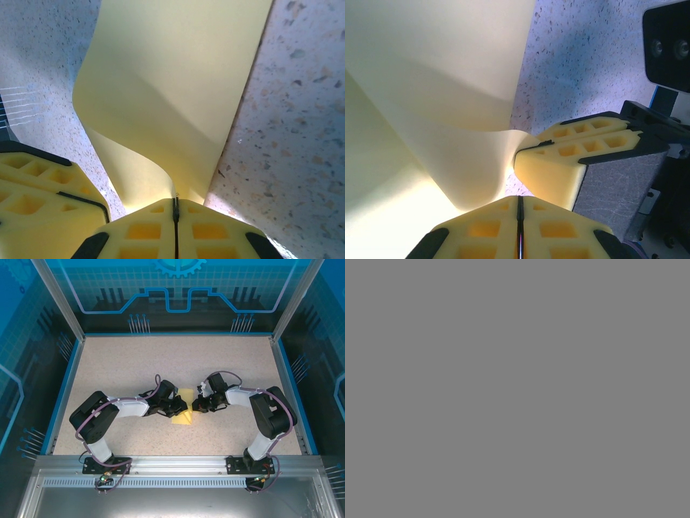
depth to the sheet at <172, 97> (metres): 0.096
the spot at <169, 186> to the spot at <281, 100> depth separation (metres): 0.036
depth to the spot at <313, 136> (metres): 0.064
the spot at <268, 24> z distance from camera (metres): 0.064
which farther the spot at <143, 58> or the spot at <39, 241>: spot at <143, 58>
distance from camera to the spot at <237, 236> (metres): 0.061
